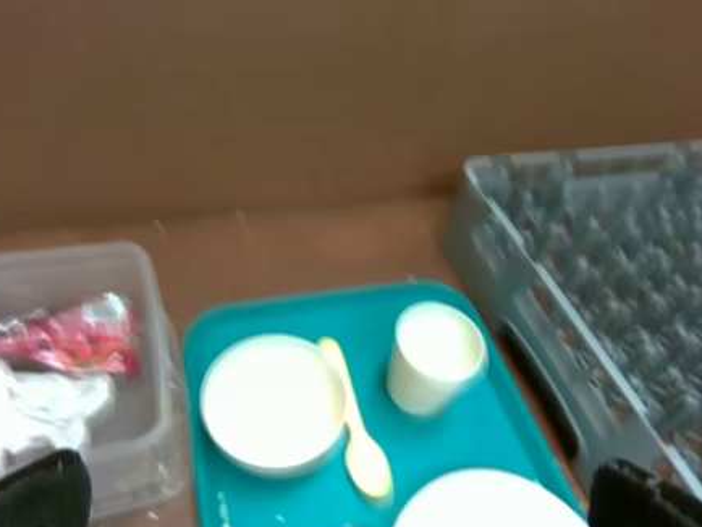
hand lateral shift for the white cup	9cm right
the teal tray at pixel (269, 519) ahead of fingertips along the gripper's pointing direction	22cm
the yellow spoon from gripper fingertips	36cm
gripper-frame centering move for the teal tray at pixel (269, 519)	6cm left and 27cm down
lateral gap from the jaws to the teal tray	6cm left
